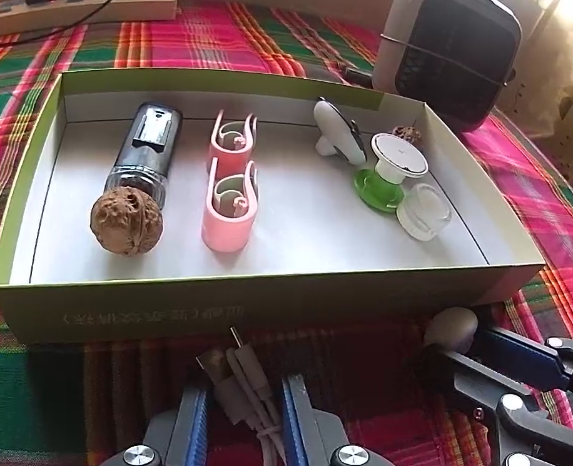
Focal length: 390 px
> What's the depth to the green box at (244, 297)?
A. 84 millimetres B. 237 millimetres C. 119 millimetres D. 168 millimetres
C. 119 millimetres
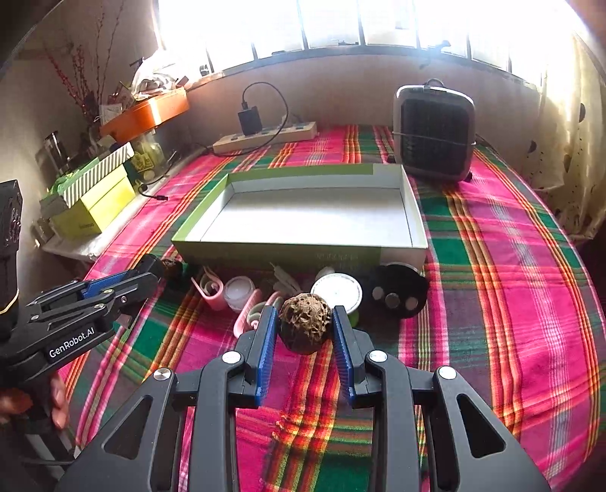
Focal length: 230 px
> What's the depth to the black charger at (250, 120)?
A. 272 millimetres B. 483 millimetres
B. 483 millimetres
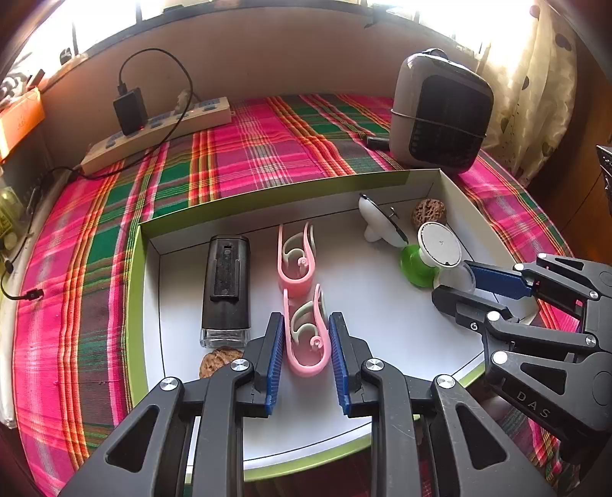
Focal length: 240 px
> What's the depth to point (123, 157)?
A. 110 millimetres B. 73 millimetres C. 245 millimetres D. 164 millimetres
C. 245 millimetres
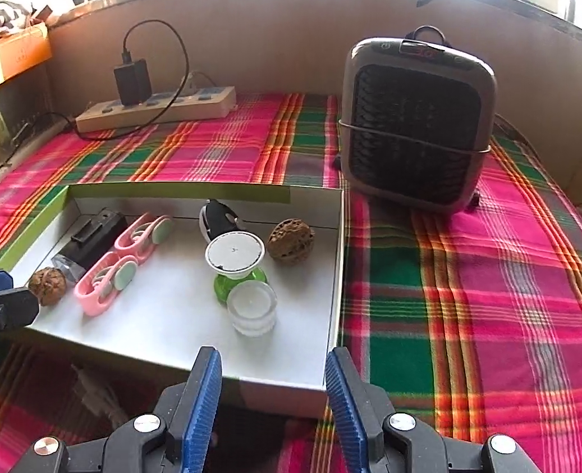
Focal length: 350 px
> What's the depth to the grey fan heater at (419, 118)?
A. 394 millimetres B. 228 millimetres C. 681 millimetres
B. 228 millimetres
